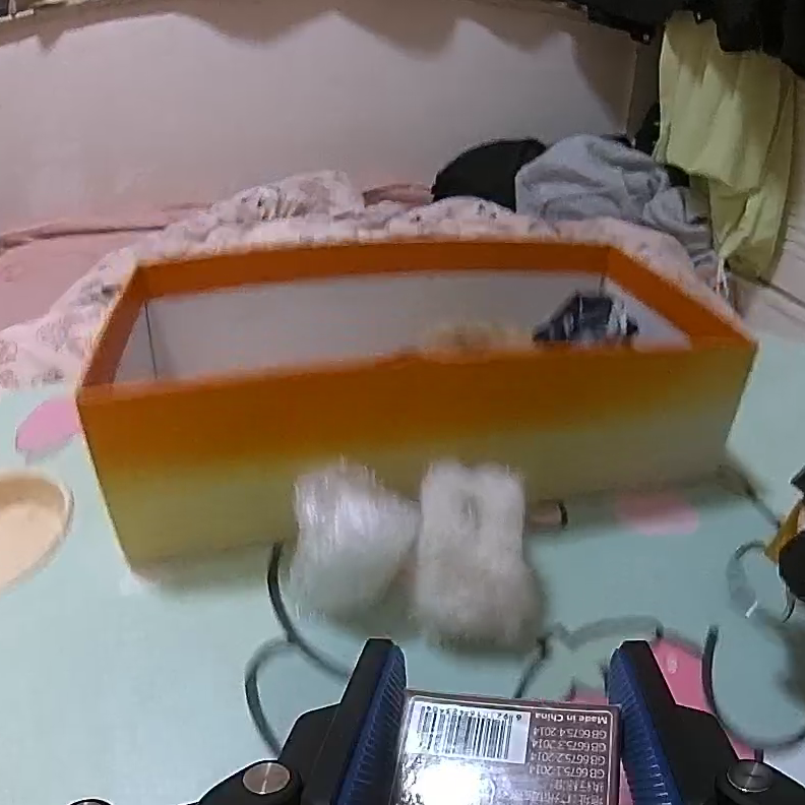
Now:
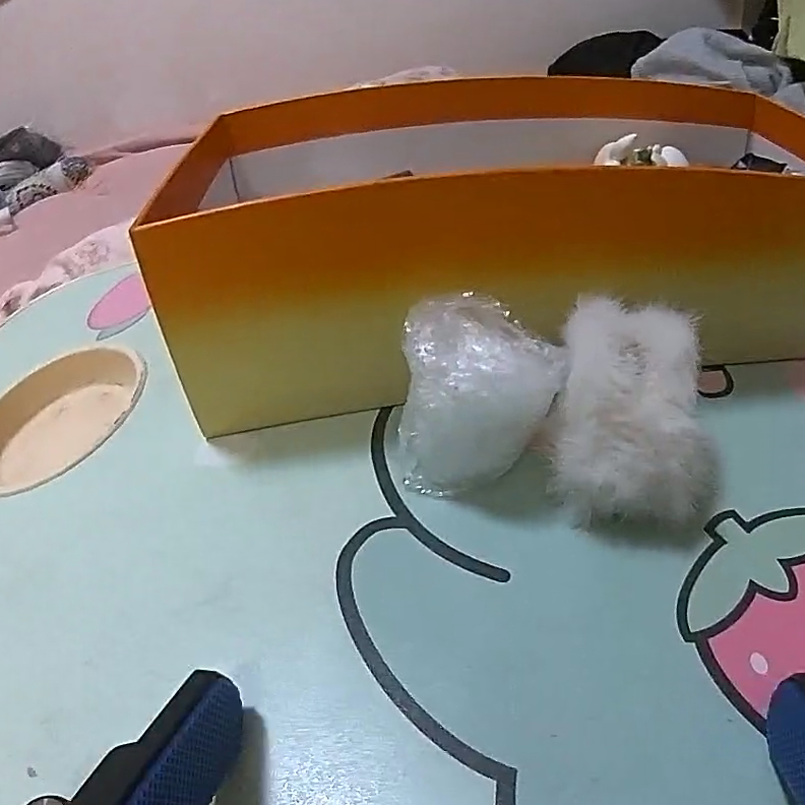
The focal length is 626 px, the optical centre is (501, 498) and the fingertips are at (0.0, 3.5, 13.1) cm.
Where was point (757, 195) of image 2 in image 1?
[580, 370]
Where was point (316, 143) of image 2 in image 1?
[221, 295]
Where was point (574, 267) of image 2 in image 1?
[431, 430]
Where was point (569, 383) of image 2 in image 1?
[421, 534]
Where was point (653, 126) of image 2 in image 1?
[514, 279]
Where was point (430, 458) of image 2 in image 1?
[314, 594]
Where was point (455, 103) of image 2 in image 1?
[342, 261]
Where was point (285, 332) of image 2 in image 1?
[196, 487]
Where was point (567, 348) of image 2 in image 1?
[420, 505]
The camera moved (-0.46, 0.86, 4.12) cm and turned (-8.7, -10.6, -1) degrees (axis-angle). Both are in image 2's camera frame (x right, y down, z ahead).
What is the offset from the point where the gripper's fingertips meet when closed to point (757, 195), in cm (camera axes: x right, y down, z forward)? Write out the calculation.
Same point in image 1: (580, 370)
Lens distortion: too large to triangulate
Estimated depth ≈ 14.3 cm
Right of the camera ≈ 6.9 cm
Down from the camera ≈ -8.1 cm
From the fingertips = (right, down, depth) − fingertips = (6.9, -8.1, 14.3) − (0.0, 3.5, 13.1) = (6.9, -11.6, 1.2) cm
Between the fingers? no
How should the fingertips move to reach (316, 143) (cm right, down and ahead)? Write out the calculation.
Same point in image 1: (221, 295)
Lens distortion: too large to triangulate
Estimated depth ≈ 21.7 cm
Right of the camera ≈ -7.5 cm
Down from the camera ≈ -14.4 cm
From the fingertips = (right, down, depth) − fingertips = (-7.5, -14.4, 21.7) − (0.0, 3.5, 13.1) = (-7.5, -17.9, 8.6) cm
Between the fingers? no
